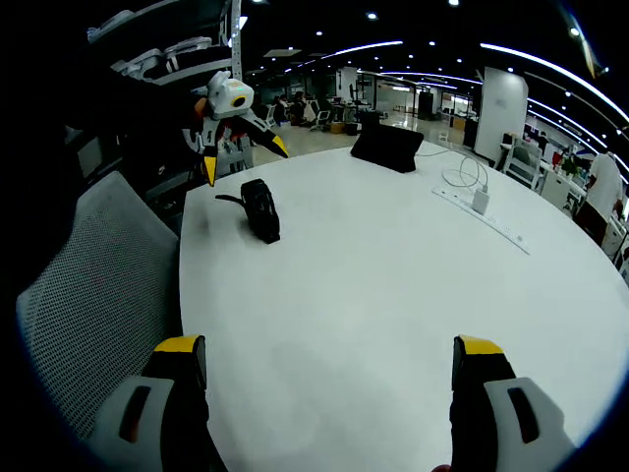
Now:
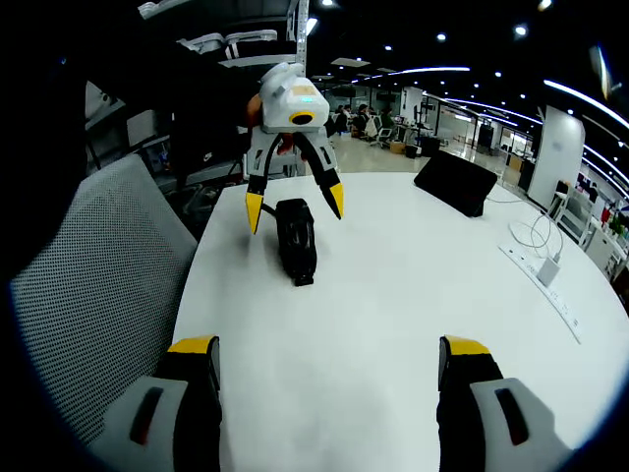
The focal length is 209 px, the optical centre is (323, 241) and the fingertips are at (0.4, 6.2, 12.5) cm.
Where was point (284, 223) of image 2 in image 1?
[251, 199]
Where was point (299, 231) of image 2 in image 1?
[262, 201]
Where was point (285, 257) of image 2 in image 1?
[255, 225]
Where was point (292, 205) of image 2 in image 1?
[252, 184]
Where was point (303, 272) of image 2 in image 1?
[271, 232]
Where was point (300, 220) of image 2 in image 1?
[261, 193]
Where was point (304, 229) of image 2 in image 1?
[265, 198]
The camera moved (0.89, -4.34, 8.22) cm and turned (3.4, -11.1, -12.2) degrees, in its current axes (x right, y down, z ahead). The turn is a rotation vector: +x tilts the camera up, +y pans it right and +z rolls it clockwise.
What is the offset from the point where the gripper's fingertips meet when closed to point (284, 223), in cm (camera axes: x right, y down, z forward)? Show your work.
Same point in image 1: (251, 199)
Lens distortion: too large to triangulate
Estimated depth ≈ 25.0 cm
Right of the camera = (x - centre x) · depth / focal length = (284 - 323) · 25.0 / 209 = -4.7 cm
Down from the camera = (y - centre y) · depth / focal length = (223 - 241) · 25.0 / 209 = -2.2 cm
From the fingertips = (right, down, depth) - fingertips = (-4.7, -2.2, 25.0) - (0.4, 6.2, 12.5) = (-5.1, -8.4, 12.5) cm
Between the fingers? no
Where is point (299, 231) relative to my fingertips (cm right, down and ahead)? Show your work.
Same point in image 1: (262, 201)
Lens distortion: too large to triangulate
Estimated depth ≈ 24.8 cm
Right of the camera = (x - centre x) · depth / focal length = (299 - 323) · 24.8 / 209 = -2.8 cm
Down from the camera = (y - centre y) · depth / focal length = (231 - 241) · 24.8 / 209 = -1.2 cm
From the fingertips = (right, down, depth) - fingertips = (-2.8, -1.2, 24.8) - (0.4, 6.2, 12.5) = (-3.2, -7.4, 12.3) cm
Between the fingers? no
